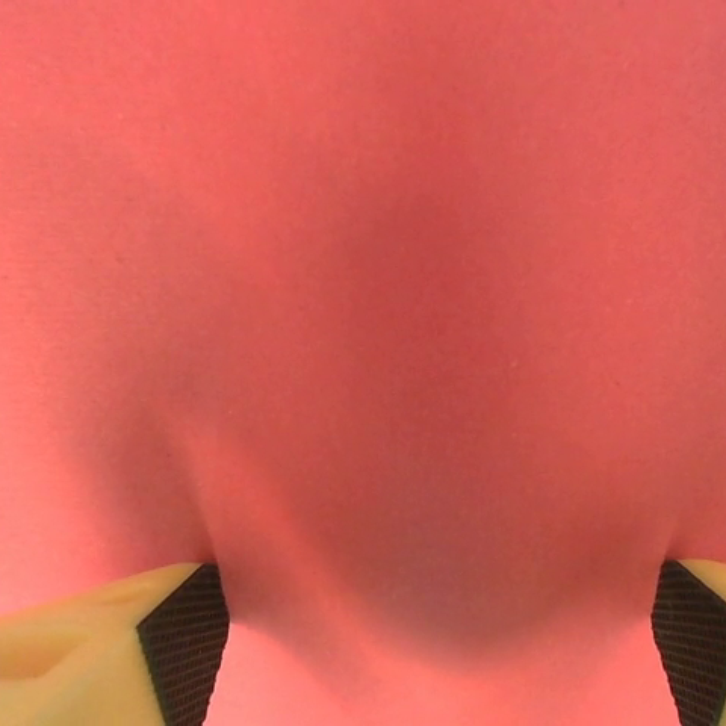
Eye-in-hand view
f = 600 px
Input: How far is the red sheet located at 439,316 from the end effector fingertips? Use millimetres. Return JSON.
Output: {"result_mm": 46}
